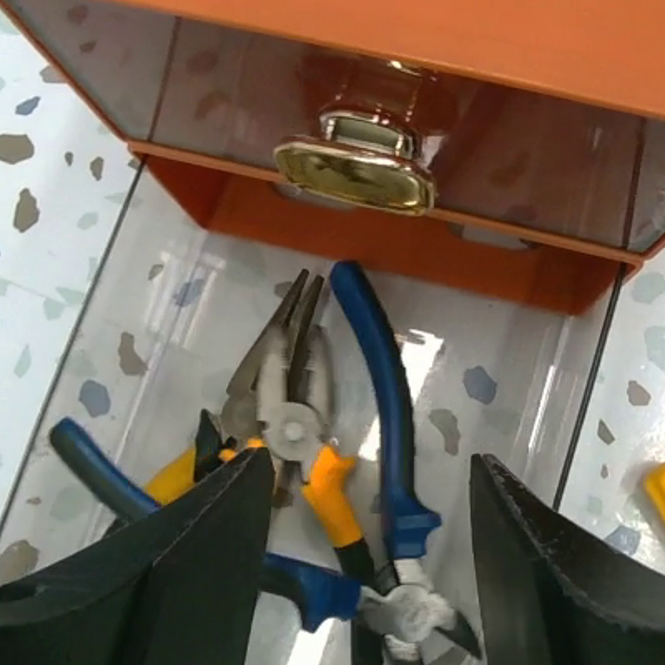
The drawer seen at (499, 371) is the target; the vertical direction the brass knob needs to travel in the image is down.
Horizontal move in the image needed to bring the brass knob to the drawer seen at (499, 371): right.
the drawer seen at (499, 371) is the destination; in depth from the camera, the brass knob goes farther
